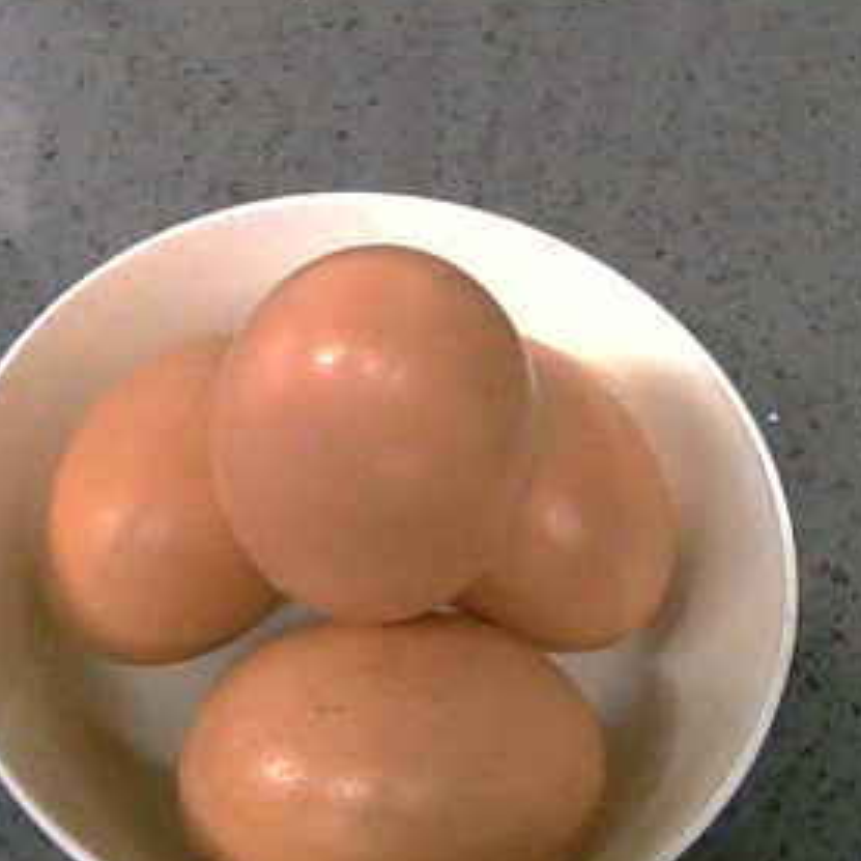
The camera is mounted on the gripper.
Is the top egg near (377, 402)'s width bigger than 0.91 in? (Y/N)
Y
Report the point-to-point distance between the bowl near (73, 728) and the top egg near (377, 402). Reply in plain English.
roughly 2.7 in
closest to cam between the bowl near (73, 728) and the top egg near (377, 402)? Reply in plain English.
The top egg, by the look of it.
